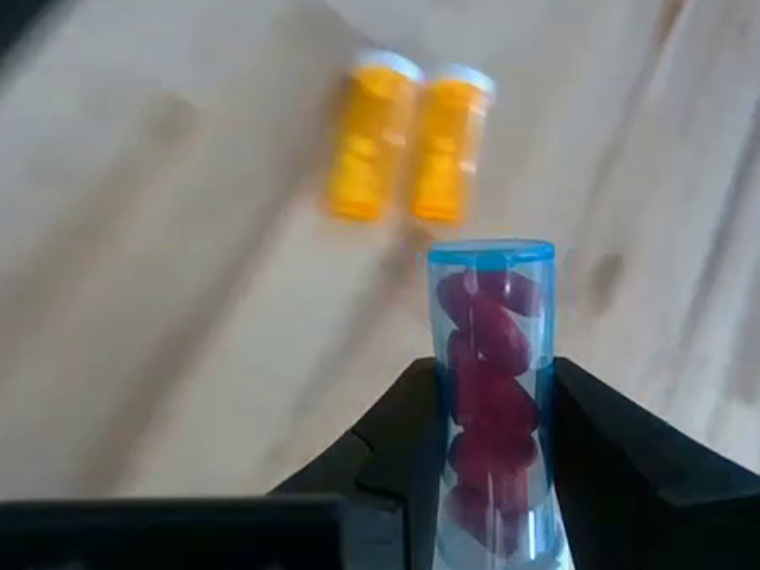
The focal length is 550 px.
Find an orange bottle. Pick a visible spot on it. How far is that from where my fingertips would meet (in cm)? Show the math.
Where the fingertips would meet: pixel (496, 381), depth ≈ 10.9 cm
Orange bottle: pixel (385, 75), depth ≈ 20.8 cm
Ahead = object depth - fingertip depth = 20.8 - 10.9 = 9.9 cm
Right of the fingertips ≈ -3.2 cm
Down from the fingertips ≈ -9.9 cm
Straight-line distance = √(ahead² + right² + down²) = √(9.9² + (-3.2)² + (-9.9)²) = 14.4 cm
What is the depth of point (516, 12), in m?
0.27
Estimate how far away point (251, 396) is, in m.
0.20
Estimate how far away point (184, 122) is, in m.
0.19
